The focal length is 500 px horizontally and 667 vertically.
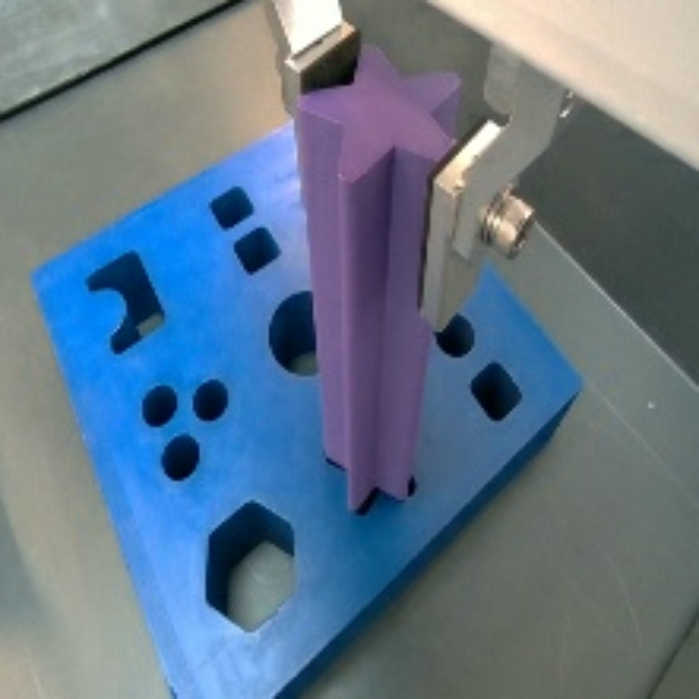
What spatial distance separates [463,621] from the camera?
259mm

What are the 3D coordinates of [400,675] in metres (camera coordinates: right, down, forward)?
(0.026, 0.124, 0.249)

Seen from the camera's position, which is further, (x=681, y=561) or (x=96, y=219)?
(x=96, y=219)

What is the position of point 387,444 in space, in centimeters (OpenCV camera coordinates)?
(1.5, 2.8, 19.5)

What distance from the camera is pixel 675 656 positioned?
253 mm

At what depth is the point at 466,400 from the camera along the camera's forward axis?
25.9cm

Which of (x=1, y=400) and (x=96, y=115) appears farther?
(x=96, y=115)

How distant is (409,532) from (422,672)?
6.2 cm

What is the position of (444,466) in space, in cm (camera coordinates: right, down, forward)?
(4.7, 4.3, 24.3)

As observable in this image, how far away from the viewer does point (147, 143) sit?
0.408 metres

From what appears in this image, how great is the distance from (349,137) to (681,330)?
296 millimetres

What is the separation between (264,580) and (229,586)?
18 mm

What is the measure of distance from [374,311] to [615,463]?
223 millimetres

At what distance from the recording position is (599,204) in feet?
1.089

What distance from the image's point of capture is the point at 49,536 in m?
0.277

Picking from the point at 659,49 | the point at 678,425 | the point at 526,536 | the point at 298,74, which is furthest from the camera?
the point at 678,425

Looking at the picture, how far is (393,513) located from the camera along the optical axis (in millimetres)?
233

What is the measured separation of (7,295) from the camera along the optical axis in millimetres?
344

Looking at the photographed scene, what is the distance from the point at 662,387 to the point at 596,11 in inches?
12.12

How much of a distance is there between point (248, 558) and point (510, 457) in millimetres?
145

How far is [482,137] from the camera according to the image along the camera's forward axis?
101 millimetres

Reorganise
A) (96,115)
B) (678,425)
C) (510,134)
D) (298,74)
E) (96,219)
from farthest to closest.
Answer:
(96,115), (96,219), (678,425), (298,74), (510,134)
